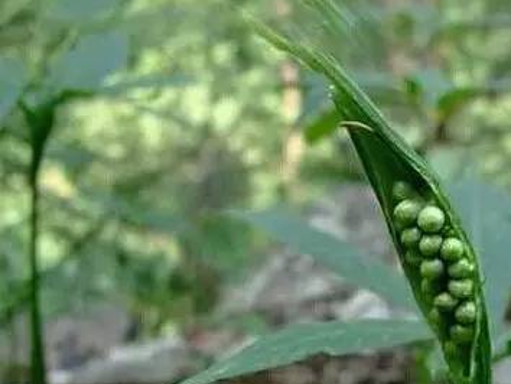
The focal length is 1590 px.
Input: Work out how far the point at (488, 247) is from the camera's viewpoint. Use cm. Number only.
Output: 43.5
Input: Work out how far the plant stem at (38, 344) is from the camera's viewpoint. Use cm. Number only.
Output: 47.6
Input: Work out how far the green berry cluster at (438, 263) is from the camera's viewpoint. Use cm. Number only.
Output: 33.6
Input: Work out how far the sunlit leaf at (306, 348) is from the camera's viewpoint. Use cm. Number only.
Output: 35.2
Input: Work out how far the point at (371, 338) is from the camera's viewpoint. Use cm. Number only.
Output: 36.9
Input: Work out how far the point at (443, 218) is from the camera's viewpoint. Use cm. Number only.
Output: 33.3
